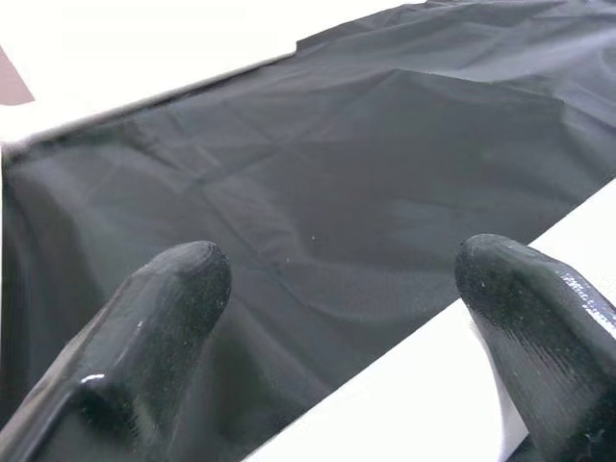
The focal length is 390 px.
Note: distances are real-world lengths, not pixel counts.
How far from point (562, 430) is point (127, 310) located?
75 millimetres

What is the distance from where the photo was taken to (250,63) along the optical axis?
0.568 metres

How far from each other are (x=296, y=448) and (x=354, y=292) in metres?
0.109

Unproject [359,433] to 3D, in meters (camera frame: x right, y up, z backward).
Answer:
(0.010, -0.042, -0.081)

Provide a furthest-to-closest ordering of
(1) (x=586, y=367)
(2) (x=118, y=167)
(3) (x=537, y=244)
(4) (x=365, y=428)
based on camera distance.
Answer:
(2) (x=118, y=167) → (3) (x=537, y=244) → (4) (x=365, y=428) → (1) (x=586, y=367)

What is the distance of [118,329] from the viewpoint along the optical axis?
6.1 centimetres

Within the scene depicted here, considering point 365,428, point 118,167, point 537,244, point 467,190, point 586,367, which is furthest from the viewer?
point 118,167

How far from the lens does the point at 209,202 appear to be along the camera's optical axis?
0.286 meters

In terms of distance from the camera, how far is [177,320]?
2.73 inches

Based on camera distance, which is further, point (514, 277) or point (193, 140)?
point (193, 140)

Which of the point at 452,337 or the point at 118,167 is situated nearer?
the point at 452,337

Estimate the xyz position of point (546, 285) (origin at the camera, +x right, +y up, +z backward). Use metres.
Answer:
(0.041, -0.010, -0.069)

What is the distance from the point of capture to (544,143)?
25.4 cm

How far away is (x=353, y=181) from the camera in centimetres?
26.6

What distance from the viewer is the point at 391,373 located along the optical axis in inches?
3.53

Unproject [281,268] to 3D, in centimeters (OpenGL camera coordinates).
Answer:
(-1.6, -2.0, -21.3)

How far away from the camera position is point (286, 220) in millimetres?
246

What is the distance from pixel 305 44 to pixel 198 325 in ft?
2.073

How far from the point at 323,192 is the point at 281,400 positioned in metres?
0.147

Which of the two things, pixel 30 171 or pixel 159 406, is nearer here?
pixel 159 406

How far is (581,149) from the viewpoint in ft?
0.793

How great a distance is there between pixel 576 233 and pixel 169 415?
13.0 cm

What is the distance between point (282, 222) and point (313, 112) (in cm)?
17.2
